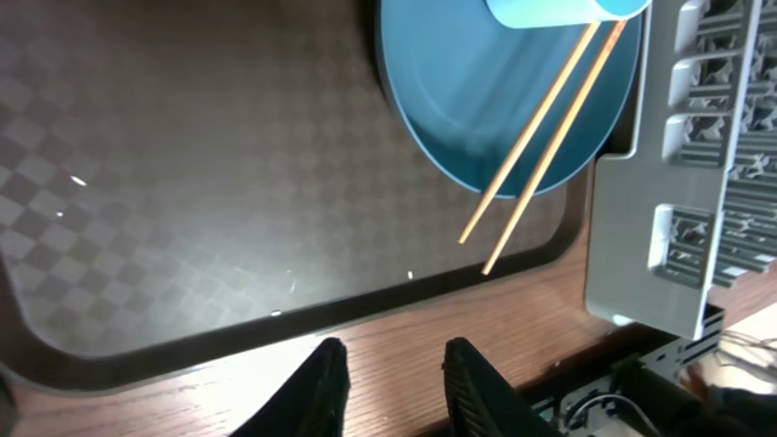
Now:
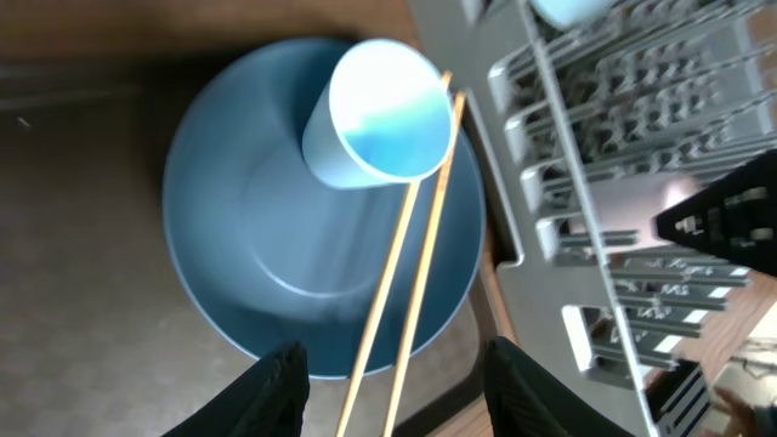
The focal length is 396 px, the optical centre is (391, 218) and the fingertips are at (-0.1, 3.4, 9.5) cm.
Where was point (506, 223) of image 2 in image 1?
[632, 115]
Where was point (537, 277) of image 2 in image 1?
[644, 171]
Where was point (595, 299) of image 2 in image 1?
[701, 202]
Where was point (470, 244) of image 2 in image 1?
[605, 119]
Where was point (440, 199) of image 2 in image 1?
[603, 57]
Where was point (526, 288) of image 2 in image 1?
[625, 180]
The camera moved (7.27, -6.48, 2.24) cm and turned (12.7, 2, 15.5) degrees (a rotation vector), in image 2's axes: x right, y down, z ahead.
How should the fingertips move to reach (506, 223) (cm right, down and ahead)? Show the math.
In image 1: (632, 115)
Lens distortion: small
Corrected for the turn = (632, 115) rotated by (-12.7, -2, -15.5) degrees = (581, 151)
Parallax in x = 581 - 506 = 75 px
Pixels from centre = 581 - 391 = 190 px
Depth = (focal length · move right - pixels from centre · move ahead) / parallax = (396 · 7.27 - 190 · 2.24) / 75 = (2878.92 - 425.6) / 75 = 2453.32 / 75 = 32.7 cm
Right of the camera = (x - centre x) · depth / focal length = (506 - 391) · 32.7 / 396 = 9.5 cm
Down from the camera = (y - centre y) · depth / focal length = (223 - 218) · 32.7 / 396 = 0.4 cm
Offset = (right, down, depth) - fingertips = (9.5, 0.4, 32.7) - (-0.1, 3.4, 9.5) = (9.6, -3.0, 23.2) cm
Between the fingers? no
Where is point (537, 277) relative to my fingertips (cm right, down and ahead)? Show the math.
In image 1: (644, 171)
Lens distortion: small
Corrected for the turn = (644, 171) rotated by (-12.7, -2, -15.5) degrees = (611, 196)
Parallax in y = 196 - 277 = -81 px
Pixels from centre = 196 - 218 = -22 px
Depth = (focal length · move down - pixels from centre · move ahead) / parallax = (396 · (-6.48) - (-22) · 2.24) / (-81) = (-2566.08 - (-49.28)) / (-81) = -2516.8 / (-81) = 31.1 cm
Right of the camera = (x - centre x) · depth / focal length = (537 - 391) · 31.1 / 396 = 11.5 cm
Down from the camera = (y - centre y) · depth / focal length = (277 - 218) · 31.1 / 396 = 4.6 cm
Offset = (right, down, depth) - fingertips = (11.5, 4.6, 31.1) - (-0.1, 3.4, 9.5) = (11.6, 1.2, 21.6) cm
Between the fingers? no
